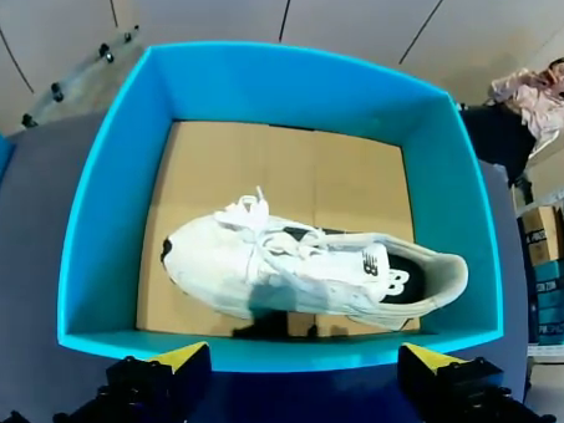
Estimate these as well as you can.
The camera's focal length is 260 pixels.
[INFO] point [420, 331] depth estimate: 27.7 cm.
[INFO] point [451, 59] vs point [204, 234] closest: Point [204, 234].
[INFO] depth at point [494, 283]: 18.2 cm.
[INFO] point [421, 54] z-depth: 137.0 cm.
[INFO] farther one between point [273, 273] and point [399, 56]: Point [399, 56].
[INFO] straight-line distance point [420, 331] to point [451, 59]: 190.5 cm.
[INFO] Euclidean distance point [273, 273] to point [421, 54]: 188.2 cm.
